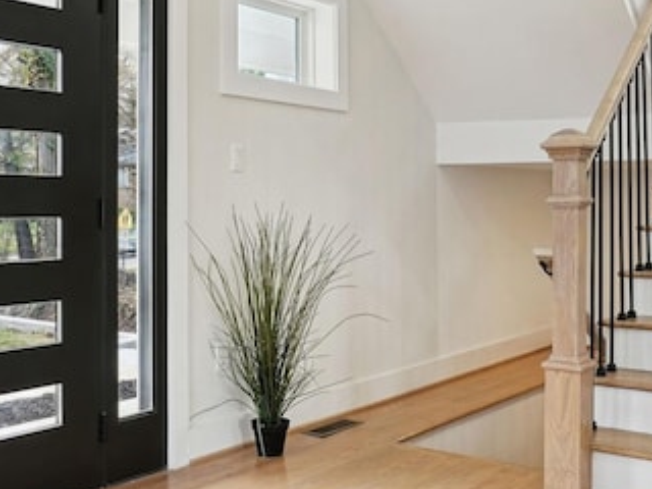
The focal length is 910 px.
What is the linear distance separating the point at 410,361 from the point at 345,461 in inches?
56.6

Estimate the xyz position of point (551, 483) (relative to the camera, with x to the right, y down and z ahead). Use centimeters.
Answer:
(77, 81, 316)

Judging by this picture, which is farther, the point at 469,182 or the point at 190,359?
the point at 469,182

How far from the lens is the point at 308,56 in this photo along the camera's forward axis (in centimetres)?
445

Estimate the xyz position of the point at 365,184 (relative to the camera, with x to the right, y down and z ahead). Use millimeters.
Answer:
(204, -311, 4683)

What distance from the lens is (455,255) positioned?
547cm

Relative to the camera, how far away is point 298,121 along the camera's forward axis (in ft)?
13.9

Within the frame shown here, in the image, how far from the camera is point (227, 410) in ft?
12.8

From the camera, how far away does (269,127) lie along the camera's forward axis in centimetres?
406

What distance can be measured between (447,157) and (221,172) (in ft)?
5.99

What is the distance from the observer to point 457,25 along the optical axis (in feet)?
14.8

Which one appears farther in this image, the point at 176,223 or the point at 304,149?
the point at 304,149

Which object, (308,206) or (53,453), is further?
(308,206)

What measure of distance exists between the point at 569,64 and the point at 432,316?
1656 mm

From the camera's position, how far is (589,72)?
14.6 feet

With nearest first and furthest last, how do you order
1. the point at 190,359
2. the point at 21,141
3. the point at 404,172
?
1. the point at 21,141
2. the point at 190,359
3. the point at 404,172

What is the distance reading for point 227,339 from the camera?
12.7 feet

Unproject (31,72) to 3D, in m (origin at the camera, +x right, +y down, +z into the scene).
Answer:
(-1.00, -0.59, 3.07)

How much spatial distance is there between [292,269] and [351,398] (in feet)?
2.80

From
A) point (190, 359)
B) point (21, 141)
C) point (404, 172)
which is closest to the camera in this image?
point (21, 141)

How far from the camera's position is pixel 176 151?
3556 millimetres

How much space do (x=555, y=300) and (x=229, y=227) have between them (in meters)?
1.42

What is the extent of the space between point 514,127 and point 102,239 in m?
2.52
